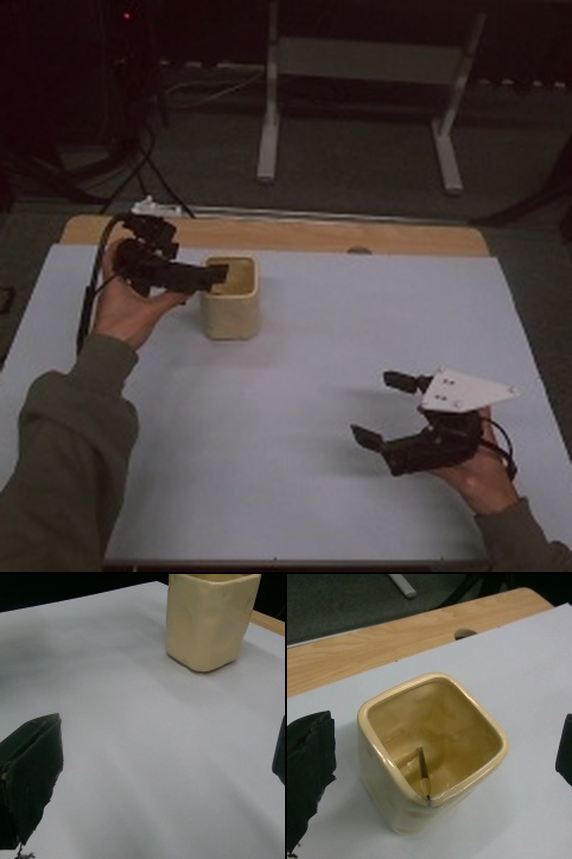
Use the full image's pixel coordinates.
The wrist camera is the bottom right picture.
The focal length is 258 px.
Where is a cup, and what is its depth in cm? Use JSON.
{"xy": [432, 752], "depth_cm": 26.8}
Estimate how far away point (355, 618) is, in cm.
129.7
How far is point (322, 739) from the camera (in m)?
0.082
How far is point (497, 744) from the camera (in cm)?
17.4
